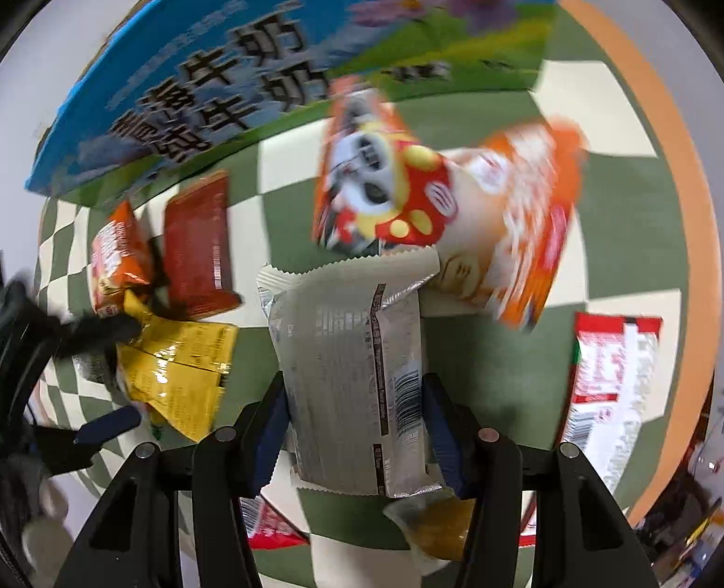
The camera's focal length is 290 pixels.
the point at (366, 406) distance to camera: 0.094 m.
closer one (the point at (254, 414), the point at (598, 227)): The point at (254, 414).
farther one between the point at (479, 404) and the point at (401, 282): The point at (479, 404).
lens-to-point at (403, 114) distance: 0.128 m.
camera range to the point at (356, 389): 0.094 m.
